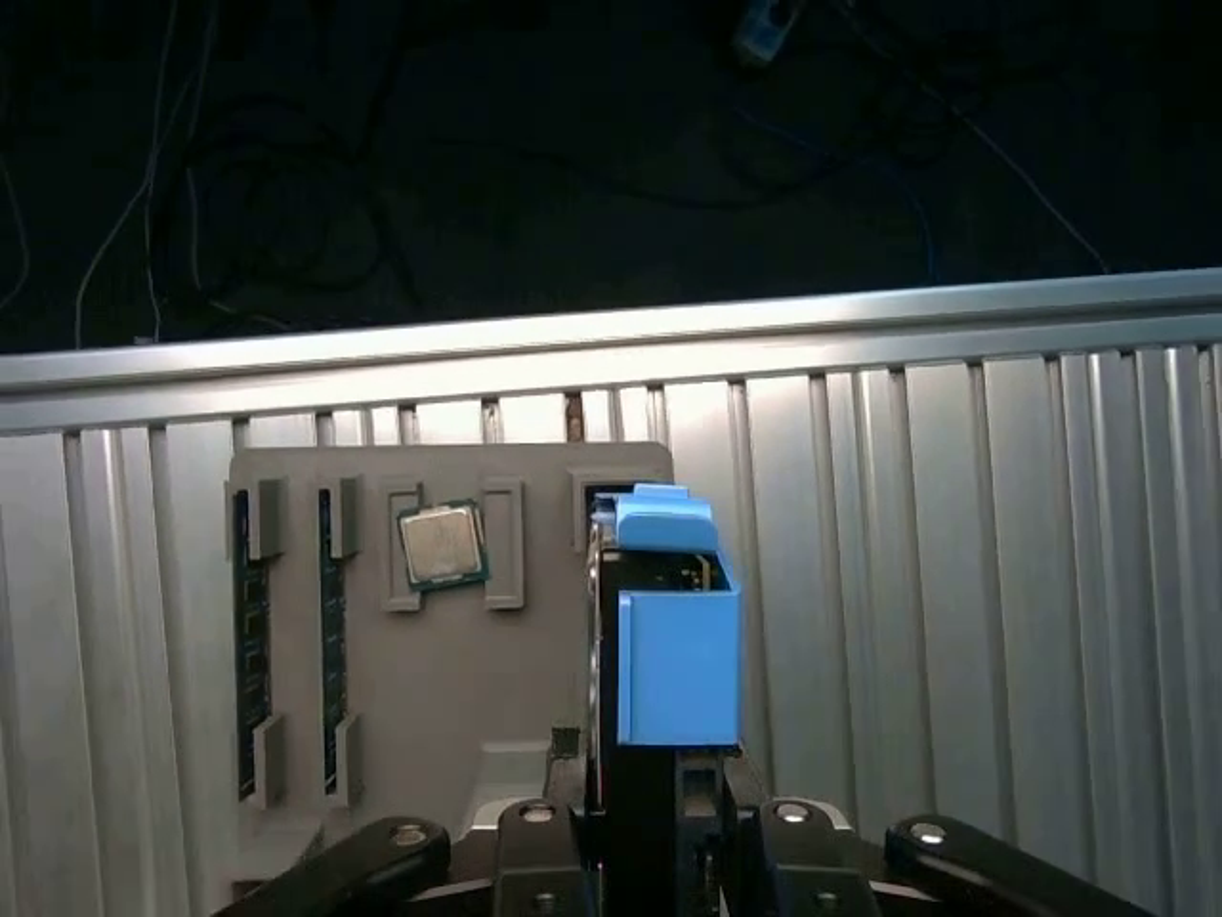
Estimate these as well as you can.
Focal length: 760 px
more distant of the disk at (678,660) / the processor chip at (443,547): processor chip
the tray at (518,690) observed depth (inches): 14
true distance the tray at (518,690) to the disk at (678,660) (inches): 10
